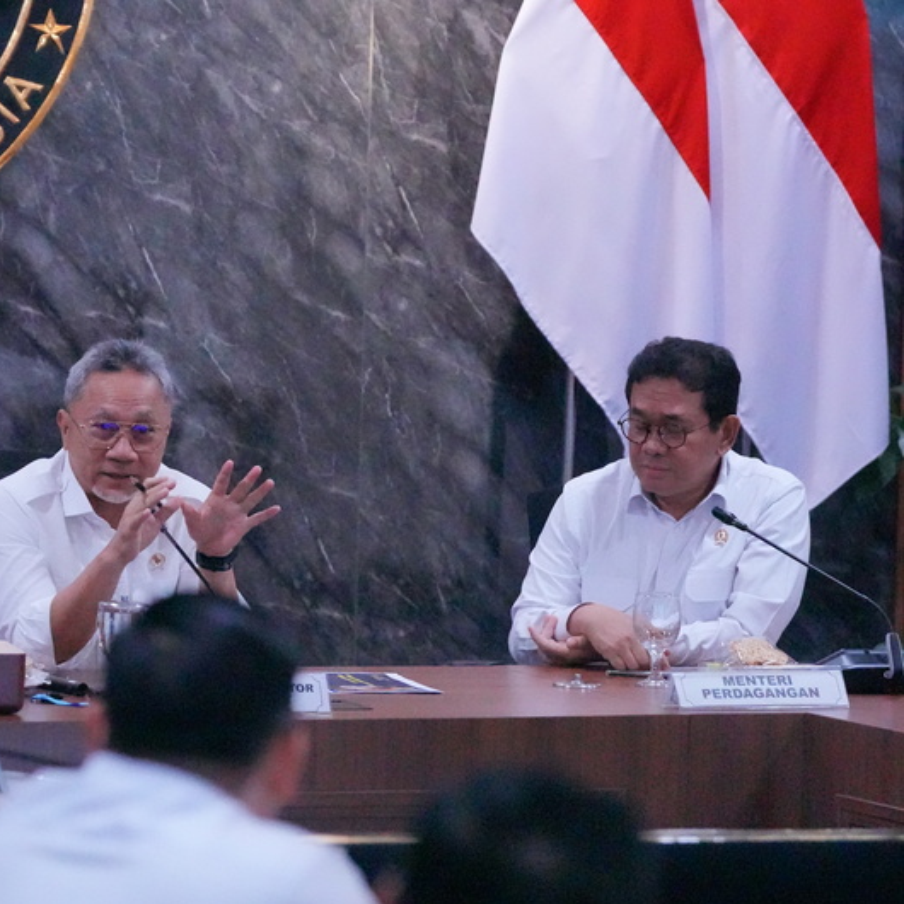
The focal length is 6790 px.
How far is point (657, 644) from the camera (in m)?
10.19
